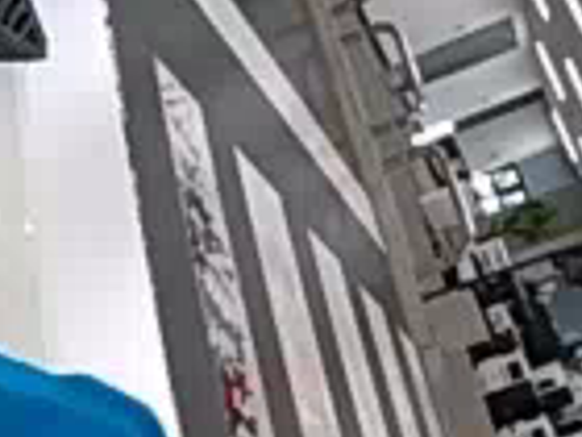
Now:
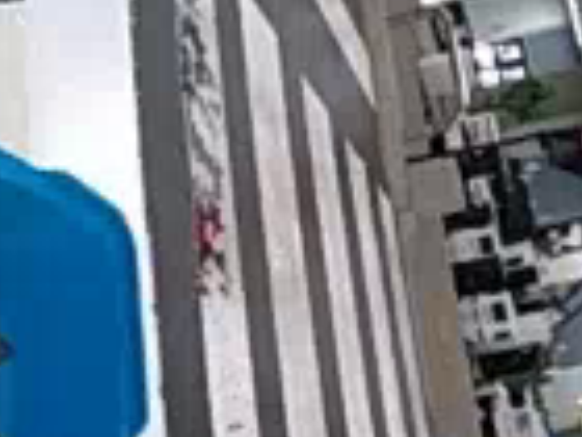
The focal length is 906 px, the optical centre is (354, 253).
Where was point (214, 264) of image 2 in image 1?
[245, 430]
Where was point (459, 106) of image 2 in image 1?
[466, 237]
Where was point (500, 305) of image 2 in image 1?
[540, 431]
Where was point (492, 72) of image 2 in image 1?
[492, 200]
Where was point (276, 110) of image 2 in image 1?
[288, 266]
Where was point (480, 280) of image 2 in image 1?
[515, 408]
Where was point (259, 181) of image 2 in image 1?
[280, 338]
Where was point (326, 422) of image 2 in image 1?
out of view
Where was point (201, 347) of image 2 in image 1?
out of view
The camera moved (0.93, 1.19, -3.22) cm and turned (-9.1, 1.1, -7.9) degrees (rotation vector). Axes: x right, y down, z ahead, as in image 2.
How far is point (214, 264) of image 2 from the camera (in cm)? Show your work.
Match in image 1: (245, 430)
Lens distortion: small
With the camera's turn undone = (245, 430) rotated by (9.1, -1.1, 7.9) degrees = (216, 267)
Parallax in y = 267 - 264 = 3 px, too small to triangulate
Depth: about 301.8 cm
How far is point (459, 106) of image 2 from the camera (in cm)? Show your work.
Match in image 1: (466, 237)
Lens distortion: small
With the camera's turn undone = (466, 237) rotated by (9.1, -1.1, 7.9) degrees = (461, 107)
Parallax in x = 461 - 459 = 2 px, too small to triangulate
Depth: about 775.8 cm
